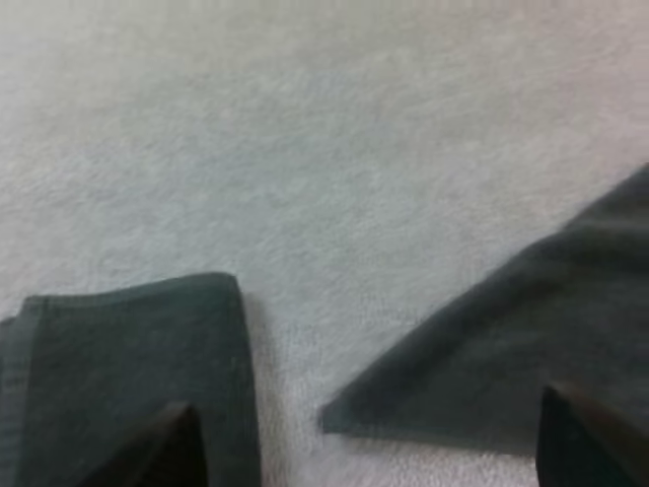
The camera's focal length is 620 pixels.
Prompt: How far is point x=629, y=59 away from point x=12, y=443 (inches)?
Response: around 19.2 in

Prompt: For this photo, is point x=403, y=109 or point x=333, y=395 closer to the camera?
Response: point x=333, y=395

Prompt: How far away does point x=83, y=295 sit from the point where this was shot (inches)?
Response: around 13.5 in

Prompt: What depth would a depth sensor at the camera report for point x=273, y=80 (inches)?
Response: around 17.4 in

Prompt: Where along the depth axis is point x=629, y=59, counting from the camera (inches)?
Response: around 18.9 in

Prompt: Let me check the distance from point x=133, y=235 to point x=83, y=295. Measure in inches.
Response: around 2.1 in

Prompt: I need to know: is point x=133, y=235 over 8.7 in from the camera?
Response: yes

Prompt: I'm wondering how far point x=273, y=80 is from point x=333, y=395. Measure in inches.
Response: around 9.0 in

